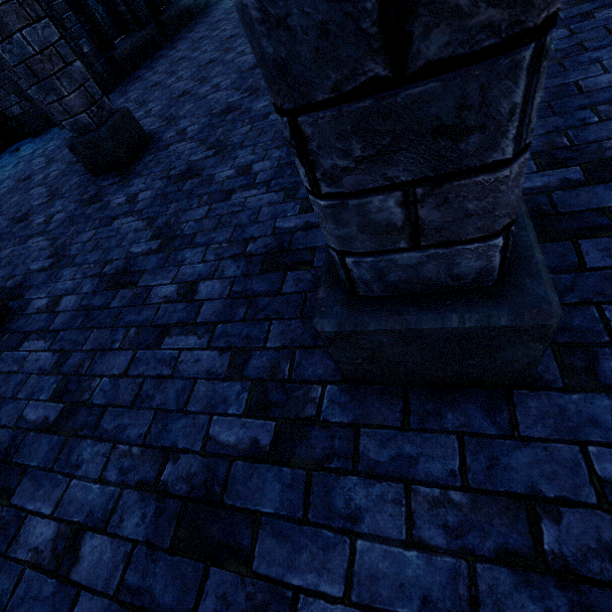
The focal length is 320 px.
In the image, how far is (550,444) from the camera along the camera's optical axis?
1.12m

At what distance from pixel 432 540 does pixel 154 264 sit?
2.57 metres

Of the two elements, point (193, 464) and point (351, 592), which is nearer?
point (351, 592)

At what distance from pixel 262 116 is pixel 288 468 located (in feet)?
12.7

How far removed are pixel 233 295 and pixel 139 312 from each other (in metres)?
0.78

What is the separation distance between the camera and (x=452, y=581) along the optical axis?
39.2 inches

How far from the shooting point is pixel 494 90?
1.85 ft

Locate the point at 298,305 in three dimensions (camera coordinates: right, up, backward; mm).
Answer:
(-45, 2, -1870)

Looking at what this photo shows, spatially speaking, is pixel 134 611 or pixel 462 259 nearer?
pixel 462 259

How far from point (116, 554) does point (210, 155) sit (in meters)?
3.60

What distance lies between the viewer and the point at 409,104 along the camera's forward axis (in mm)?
596

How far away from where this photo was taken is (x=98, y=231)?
345 cm

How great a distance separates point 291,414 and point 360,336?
62 cm

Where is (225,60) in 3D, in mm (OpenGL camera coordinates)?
(-1548, 4726, -6197)

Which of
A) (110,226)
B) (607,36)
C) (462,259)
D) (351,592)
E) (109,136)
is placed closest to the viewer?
(462,259)

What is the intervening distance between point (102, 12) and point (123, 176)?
856 centimetres

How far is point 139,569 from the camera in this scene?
1306 mm

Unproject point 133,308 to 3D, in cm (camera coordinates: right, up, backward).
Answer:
(-129, -2, -239)

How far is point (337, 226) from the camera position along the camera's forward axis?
34.4 inches

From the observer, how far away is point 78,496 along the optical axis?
1.60 m

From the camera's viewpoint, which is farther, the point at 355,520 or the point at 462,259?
the point at 355,520

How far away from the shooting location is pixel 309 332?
1.73 metres

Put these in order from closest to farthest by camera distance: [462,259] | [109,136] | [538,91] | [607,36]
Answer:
[538,91] → [462,259] → [607,36] → [109,136]
